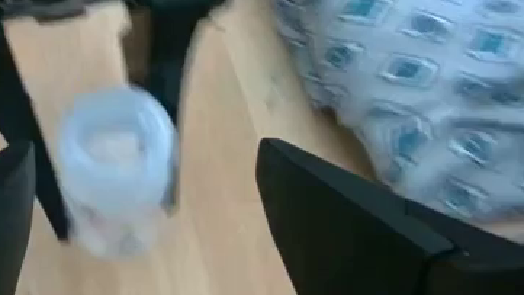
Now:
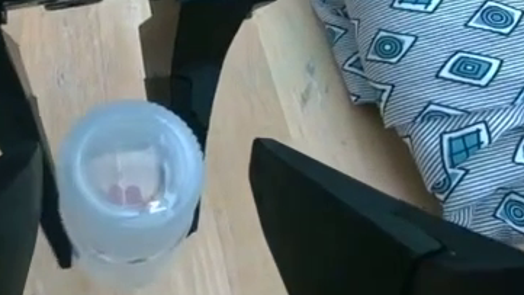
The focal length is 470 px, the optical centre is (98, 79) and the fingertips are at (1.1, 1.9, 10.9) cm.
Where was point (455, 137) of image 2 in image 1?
[402, 132]
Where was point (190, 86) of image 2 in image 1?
[164, 81]
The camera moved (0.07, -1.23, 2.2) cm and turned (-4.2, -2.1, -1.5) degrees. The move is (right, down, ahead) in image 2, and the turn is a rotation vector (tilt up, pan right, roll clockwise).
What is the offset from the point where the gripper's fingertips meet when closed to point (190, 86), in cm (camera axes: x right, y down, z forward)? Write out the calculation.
In image 1: (164, 81)
Lens distortion: small
Corrected for the turn = (164, 81) rotated by (4.2, 2.1, 1.5) degrees = (182, 48)
Parallax in y = 48 - 86 = -38 px
Pixels from centre = 48 - 79 = -31 px
Depth = (focal length × move down - pixels from centre × move ahead) / parallax = (470 × (-1.23) - (-31) × 2.2) / (-38) = (-578.1 - (-68.2)) / (-38) = -509.9 / (-38) = 13.4 cm
Right of the camera = (x - centre x) × depth / focal length = (190 - 98) × 13.4 / 470 = 2.6 cm
Down from the camera = (y - centre y) × depth / focal length = (86 - 79) × 13.4 / 470 = 0.2 cm
Offset = (right, down, depth) - fingertips = (2.6, 0.2, 13.4) - (1.1, 1.9, 10.9) = (1.5, -1.7, 2.5) cm
Between the fingers? no
